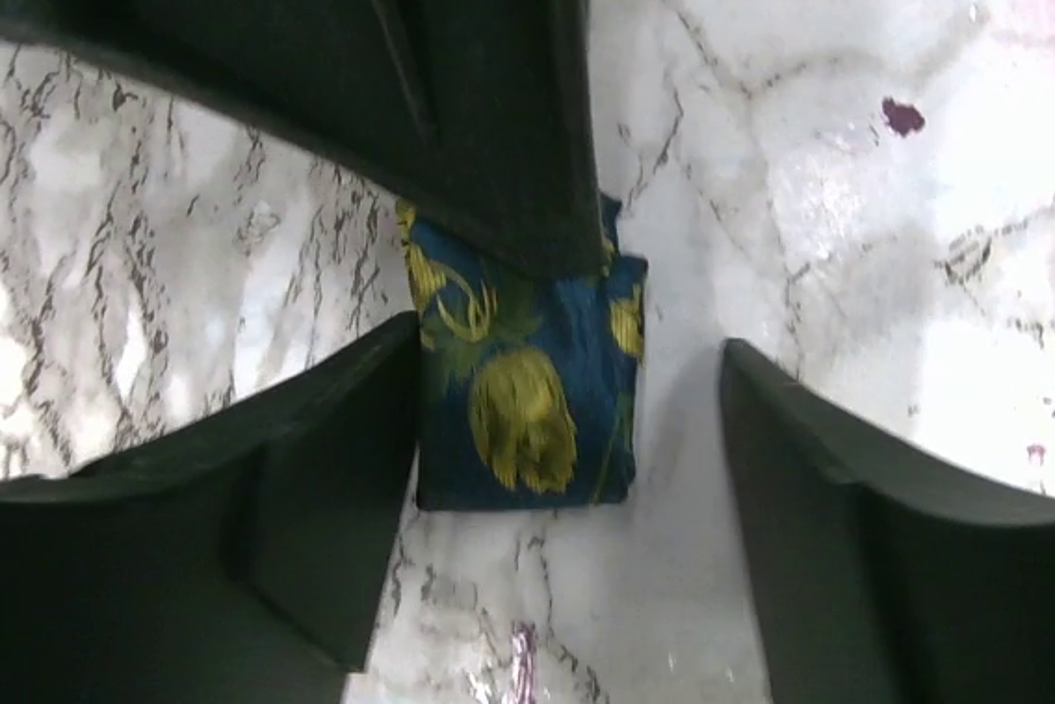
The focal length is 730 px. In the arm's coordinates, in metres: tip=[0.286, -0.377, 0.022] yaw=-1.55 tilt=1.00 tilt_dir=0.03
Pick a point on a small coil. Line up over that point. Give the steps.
Small coil: at (526, 379)
Spot straight below the gripper: (568, 358)
Error right in the image: about -0.005 m
Error up in the image: about -0.004 m
Image right, in the arm's axes = (cos(yaw), sin(yaw)) = (cos(-1.55), sin(-1.55)) = (0.021, -1.000)
Image up, in the arm's axes = (-sin(yaw), cos(yaw)) = (1.000, 0.021)
Move = error right * image right + error up * image up = -0.005 * (0.021, -1.000) + (-0.004) * (1.000, 0.021) = (-0.004, 0.005) m
Goal = tip + move = (0.286, -0.377) + (-0.004, 0.005) = (0.282, -0.372) m
Length of the move = sqrt((-0.004)^2 + 0.005^2) = 0.006 m
Lined up already (within 0.02 m)? 0.006 < 0.02, so yes
